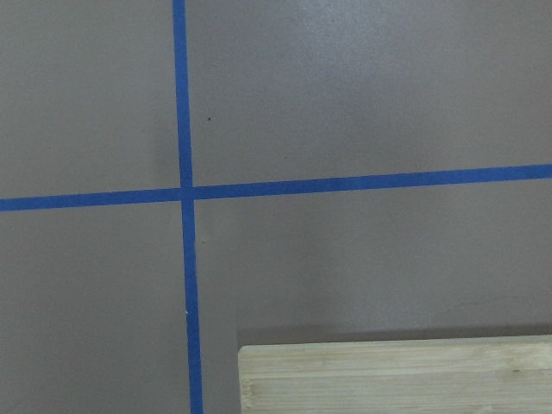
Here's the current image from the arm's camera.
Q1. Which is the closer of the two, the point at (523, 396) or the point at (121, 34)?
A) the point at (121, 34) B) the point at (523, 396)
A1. B

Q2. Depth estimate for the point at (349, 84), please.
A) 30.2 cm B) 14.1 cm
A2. A

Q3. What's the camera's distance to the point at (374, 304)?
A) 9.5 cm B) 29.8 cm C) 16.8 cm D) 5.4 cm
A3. B

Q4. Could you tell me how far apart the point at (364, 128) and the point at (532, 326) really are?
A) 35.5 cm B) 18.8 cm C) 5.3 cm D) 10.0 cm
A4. B

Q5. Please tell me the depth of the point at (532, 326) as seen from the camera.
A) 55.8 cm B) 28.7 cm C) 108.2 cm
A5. B

